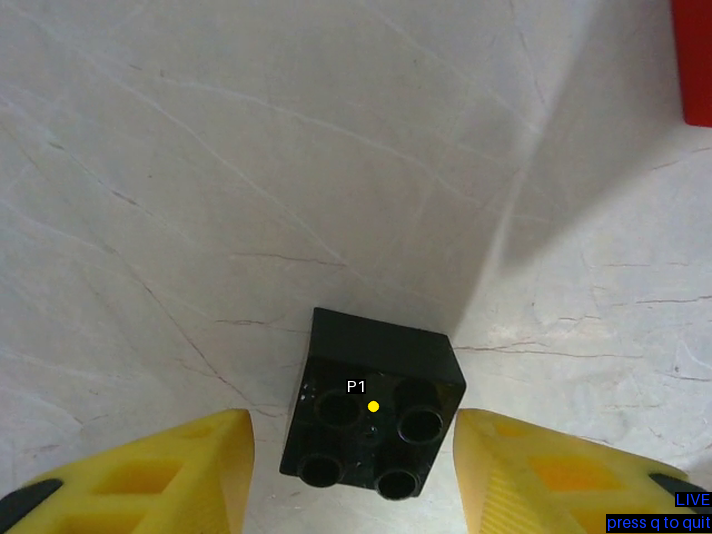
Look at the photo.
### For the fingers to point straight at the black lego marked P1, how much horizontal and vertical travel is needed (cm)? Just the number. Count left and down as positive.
-0.4, -1.1

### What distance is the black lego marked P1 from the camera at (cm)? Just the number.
8.4

